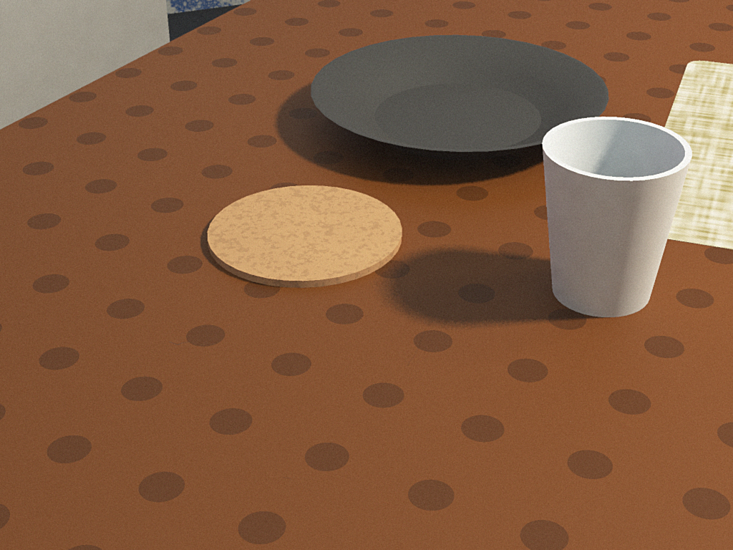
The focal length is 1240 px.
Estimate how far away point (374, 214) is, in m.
0.670
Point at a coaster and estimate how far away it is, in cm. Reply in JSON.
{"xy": [304, 236], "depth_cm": 65.0}
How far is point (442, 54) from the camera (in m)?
0.839
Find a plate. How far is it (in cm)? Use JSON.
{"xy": [457, 94], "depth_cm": 80.9}
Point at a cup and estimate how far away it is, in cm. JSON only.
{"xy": [609, 212], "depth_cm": 55.2}
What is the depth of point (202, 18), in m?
2.921
